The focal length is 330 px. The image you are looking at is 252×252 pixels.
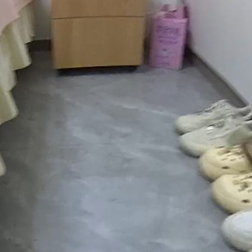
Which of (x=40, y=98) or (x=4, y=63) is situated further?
(x=40, y=98)

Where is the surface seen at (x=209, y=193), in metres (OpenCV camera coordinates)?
(0.223, 0.174, 0.826)

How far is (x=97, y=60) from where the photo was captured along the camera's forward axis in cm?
143.3

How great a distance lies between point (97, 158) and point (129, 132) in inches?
6.94

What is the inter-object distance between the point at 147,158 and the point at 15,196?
0.390 meters

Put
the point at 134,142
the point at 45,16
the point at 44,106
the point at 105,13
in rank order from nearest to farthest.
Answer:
the point at 134,142 < the point at 44,106 < the point at 105,13 < the point at 45,16

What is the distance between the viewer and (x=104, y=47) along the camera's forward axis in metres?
1.410

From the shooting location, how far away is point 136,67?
1562mm

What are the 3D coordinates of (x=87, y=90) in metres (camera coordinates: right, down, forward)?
(-0.157, -0.145, 1.310)

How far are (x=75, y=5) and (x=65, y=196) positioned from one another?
86.2cm

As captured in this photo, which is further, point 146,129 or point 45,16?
point 45,16

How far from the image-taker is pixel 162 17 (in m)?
1.488

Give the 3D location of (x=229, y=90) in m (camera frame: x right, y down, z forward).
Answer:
(0.423, -0.156, 1.282)

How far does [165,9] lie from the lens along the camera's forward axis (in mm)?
1547

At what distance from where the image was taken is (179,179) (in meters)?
0.869

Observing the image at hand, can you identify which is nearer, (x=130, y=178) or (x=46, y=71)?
(x=130, y=178)

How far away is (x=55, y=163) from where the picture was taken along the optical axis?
2.935 feet

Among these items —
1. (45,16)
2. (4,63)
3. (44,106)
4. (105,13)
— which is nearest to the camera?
(4,63)

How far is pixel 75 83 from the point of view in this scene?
1.366 metres

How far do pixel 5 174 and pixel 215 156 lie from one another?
1.905 ft

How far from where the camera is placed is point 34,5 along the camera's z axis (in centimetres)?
158.2

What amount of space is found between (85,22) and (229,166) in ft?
2.866

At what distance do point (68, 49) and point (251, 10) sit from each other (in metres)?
0.773
